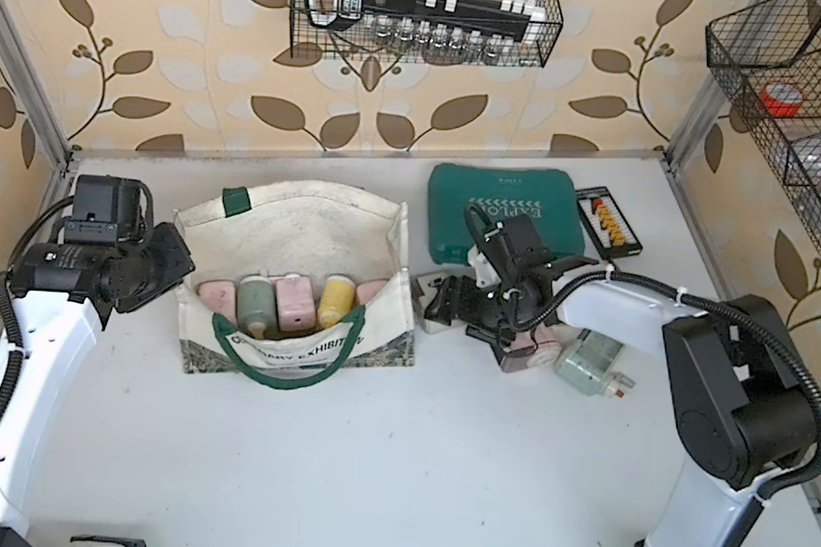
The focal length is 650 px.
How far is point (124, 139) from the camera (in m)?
1.24
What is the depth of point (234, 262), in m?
0.94
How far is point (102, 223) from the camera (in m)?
0.59
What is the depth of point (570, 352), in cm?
90.7
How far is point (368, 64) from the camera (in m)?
1.10
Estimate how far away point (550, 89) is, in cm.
114.0
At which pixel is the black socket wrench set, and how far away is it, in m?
(394, 9), 0.865 m
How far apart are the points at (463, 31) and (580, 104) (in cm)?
39.8
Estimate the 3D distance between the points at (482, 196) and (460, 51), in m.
0.29
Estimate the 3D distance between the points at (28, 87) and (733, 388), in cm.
110.2
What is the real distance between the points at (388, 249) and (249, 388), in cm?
25.1
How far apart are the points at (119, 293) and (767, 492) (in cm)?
56.7
